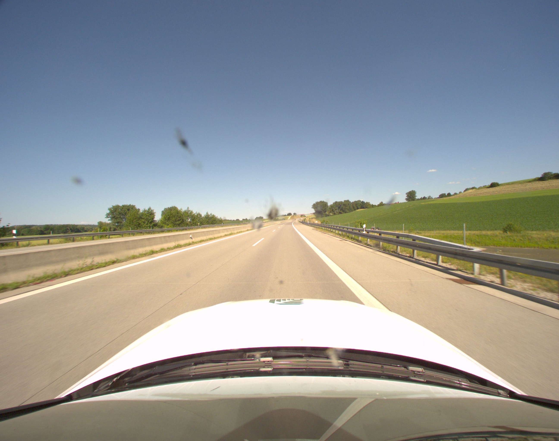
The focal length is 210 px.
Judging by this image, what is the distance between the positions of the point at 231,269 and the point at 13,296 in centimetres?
466

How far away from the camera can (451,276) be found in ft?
18.2

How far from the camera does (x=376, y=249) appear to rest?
35.3 ft

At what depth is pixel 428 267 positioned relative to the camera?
6556 mm

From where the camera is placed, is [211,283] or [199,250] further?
[199,250]

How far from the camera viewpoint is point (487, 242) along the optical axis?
188 feet

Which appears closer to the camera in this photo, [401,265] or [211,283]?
[211,283]

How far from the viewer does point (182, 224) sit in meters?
48.3

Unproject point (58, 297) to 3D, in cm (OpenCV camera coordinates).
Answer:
(-465, 161, 432)

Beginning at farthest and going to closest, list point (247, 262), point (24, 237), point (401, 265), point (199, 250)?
point (24, 237)
point (199, 250)
point (247, 262)
point (401, 265)

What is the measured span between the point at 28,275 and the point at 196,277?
14.3ft

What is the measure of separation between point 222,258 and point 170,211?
45.3 m

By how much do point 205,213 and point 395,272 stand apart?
7136cm

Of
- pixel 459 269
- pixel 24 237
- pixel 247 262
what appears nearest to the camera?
pixel 459 269

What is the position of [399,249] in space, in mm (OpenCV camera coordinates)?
(5279, 1363, 9541)

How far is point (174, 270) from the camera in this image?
6.72m

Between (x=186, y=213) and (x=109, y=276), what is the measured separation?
158 feet

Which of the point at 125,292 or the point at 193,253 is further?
the point at 193,253

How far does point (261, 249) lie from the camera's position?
1120 centimetres

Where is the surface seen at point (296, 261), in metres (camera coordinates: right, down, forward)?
(0.48, 1.55, 7.77)

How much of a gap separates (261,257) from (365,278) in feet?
15.3

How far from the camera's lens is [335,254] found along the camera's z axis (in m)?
9.26

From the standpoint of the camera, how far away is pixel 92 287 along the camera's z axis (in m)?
5.05
